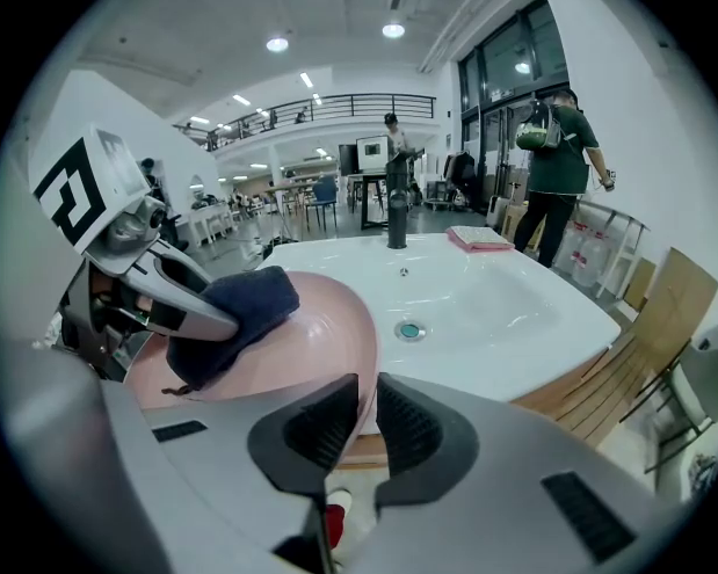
larger camera distance pixel (520,196) or pixel (498,187)	pixel (498,187)
pixel (356,340) z-depth	147 millimetres
Euclidean pixel (517,299)–pixel (246,306)	362 millimetres
range to pixel (246,306)	140 millimetres
camera range to pixel (517,299)	221 millimetres
